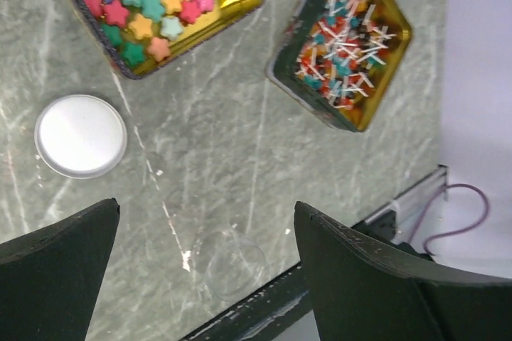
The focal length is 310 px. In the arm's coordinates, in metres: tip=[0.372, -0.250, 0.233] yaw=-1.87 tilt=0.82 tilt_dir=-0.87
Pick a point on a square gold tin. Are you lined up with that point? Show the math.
Square gold tin: at (192, 39)
Going straight down, the gripper lands at: (114, 149)
Error right in the image ≈ 0.083 m
Error up in the image ≈ 0.115 m
Image right, in the arm's axes = (cos(yaw), sin(yaw)) = (cos(-1.87), sin(-1.87)) = (-0.295, -0.956)
Image up, in the arm's axes = (-sin(yaw), cos(yaw)) = (0.956, -0.295)
Move = error right × image right + error up × image up = 0.083 × (-0.295, -0.956) + 0.115 × (0.956, -0.295) = (0.085, -0.113) m
New position = tip + move = (0.372, -0.250) + (0.085, -0.113) = (0.457, -0.363) m
Length of the move = √(0.085² + (-0.113)²) = 0.141 m
Lined up (within 0.02 m)? 0.141 ≥ 0.02, so no
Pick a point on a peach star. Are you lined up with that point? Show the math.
Peach star: at (158, 50)
Going straight down, the gripper lands at: (114, 149)
Error right in the image ≈ 0.046 m
Error up in the image ≈ 0.102 m
Image right, in the arm's axes = (cos(yaw), sin(yaw)) = (cos(-1.87), sin(-1.87)) = (-0.295, -0.956)
Image up, in the arm's axes = (-sin(yaw), cos(yaw)) = (0.956, -0.295)
Move = error right × image right + error up × image up = 0.046 × (-0.295, -0.956) + 0.102 × (0.956, -0.295) = (0.084, -0.074) m
New position = tip + move = (0.372, -0.250) + (0.084, -0.074) = (0.456, -0.324) m
Length of the move = √(0.084² + (-0.074)²) = 0.112 m
Lined up (within 0.02 m)? 0.112 ≥ 0.02, so no
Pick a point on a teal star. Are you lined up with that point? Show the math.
Teal star: at (171, 31)
Going straight down, the gripper lands at: (114, 149)
Error right in the image ≈ 0.058 m
Error up in the image ≈ 0.120 m
Image right, in the arm's axes = (cos(yaw), sin(yaw)) = (cos(-1.87), sin(-1.87)) = (-0.295, -0.956)
Image up, in the arm's axes = (-sin(yaw), cos(yaw)) = (0.956, -0.295)
Move = error right × image right + error up × image up = 0.058 × (-0.295, -0.956) + 0.120 × (0.956, -0.295) = (0.098, -0.091) m
New position = tip + move = (0.372, -0.250) + (0.098, -0.091) = (0.470, -0.341) m
Length of the move = √(0.098² + (-0.091)²) = 0.134 m
Lined up (within 0.02 m)? 0.134 ≥ 0.02, so no
